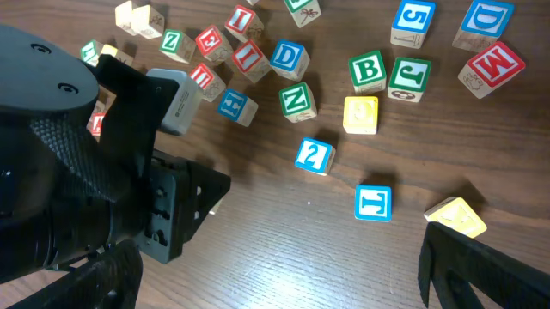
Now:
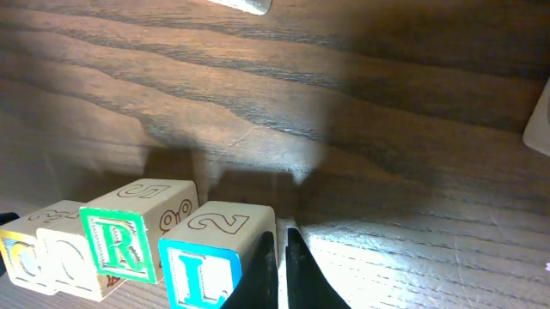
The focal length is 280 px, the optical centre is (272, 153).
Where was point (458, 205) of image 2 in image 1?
[289, 184]
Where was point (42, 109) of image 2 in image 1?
[164, 142]
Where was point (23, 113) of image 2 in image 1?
[155, 143]
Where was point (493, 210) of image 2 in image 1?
[297, 186]
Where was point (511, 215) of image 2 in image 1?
[301, 187]
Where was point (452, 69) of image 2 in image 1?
[289, 147]
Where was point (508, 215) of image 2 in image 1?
[300, 187]
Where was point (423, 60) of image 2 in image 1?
[283, 144]
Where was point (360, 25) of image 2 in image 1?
[270, 134]
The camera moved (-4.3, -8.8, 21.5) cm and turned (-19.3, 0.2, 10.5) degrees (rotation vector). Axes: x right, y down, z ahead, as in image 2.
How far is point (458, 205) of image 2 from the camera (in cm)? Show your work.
Same point in image 1: (289, 184)
Lens distortion: small
Without the rotation = (289, 184) rotated by (19.3, -0.2, -10.5) degrees = (285, 85)
Disparity in x = 285 - 458 = -173 px
Pixels from centre = 285 - 272 = 13 px
Depth = (focal length * move right - pixels from centre * move ahead) / disparity = (280 * (-4.3) - 13 * 21.5) / (-173) = (-1204 - 279.5) / (-173) = -1483.5 / (-173) = 8.6 cm
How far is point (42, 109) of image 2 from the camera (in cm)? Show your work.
Same point in image 1: (164, 142)
Lens distortion: small
Without the rotation = (164, 142) rotated by (19.3, -0.2, -10.5) degrees = (147, 65)
Disparity in x = 147 - 42 = 105 px
Pixels from centre = 147 - 272 = -125 px
Depth = (focal length * move right - pixels from centre * move ahead) / disparity = (280 * (-4.3) - (-125) * 21.5) / 105 = (-1204 - (-2687.5)) / 105 = 1483.5 / 105 = 14.1 cm
